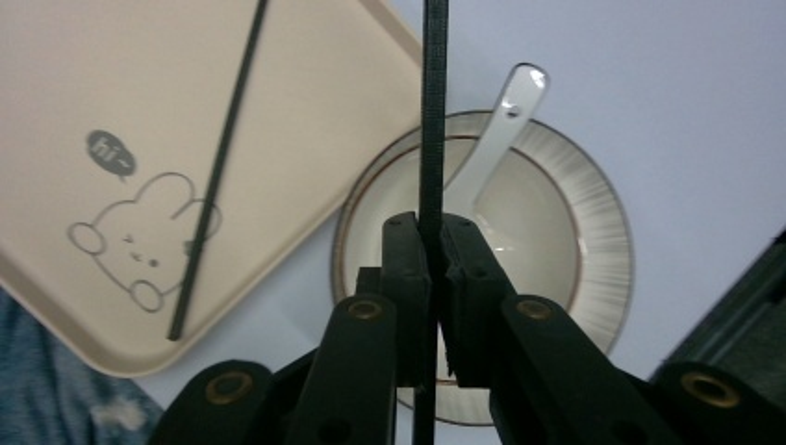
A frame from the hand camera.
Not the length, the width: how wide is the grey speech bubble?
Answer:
17 mm.
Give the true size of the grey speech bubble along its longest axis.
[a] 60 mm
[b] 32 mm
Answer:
b
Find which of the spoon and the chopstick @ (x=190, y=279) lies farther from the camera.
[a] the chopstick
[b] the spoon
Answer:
a
